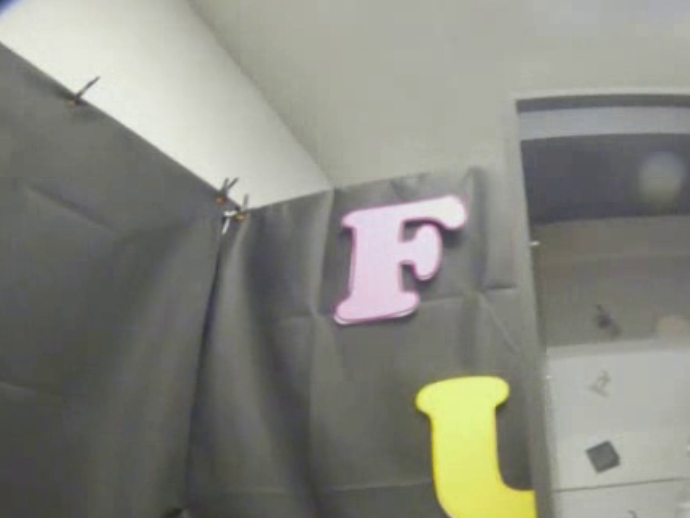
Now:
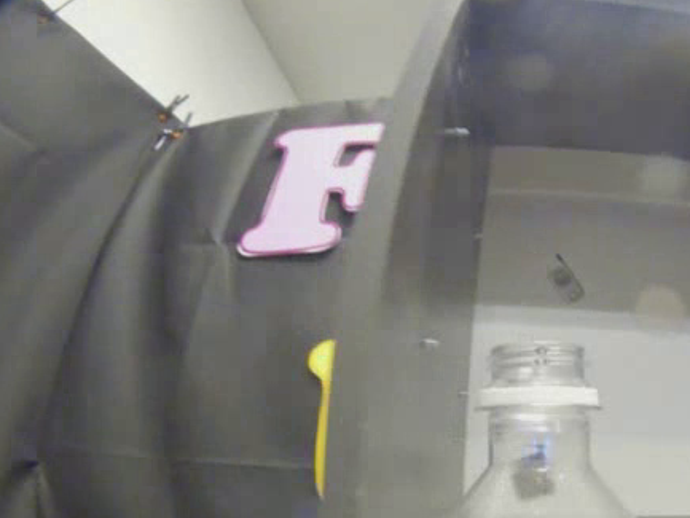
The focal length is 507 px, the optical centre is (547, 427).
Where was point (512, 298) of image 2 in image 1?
[570, 340]
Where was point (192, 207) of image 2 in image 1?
[283, 284]
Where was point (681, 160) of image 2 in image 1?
[676, 217]
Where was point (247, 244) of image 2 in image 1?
[342, 314]
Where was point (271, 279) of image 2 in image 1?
[366, 338]
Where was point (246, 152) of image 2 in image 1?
[315, 231]
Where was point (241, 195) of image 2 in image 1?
[324, 271]
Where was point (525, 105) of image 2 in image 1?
[554, 199]
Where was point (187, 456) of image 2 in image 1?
[325, 485]
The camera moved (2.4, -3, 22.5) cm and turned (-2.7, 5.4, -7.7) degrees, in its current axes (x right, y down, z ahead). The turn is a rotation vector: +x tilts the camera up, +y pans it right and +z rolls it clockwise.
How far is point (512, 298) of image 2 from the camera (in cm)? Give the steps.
Match in image 1: (570, 340)
Lens distortion: too large to triangulate
Depth by eye ≈ 50.6 cm
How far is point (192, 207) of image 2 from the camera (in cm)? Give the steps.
Match in image 1: (283, 284)
Lens distortion: too large to triangulate
Depth by eye ≈ 69.3 cm
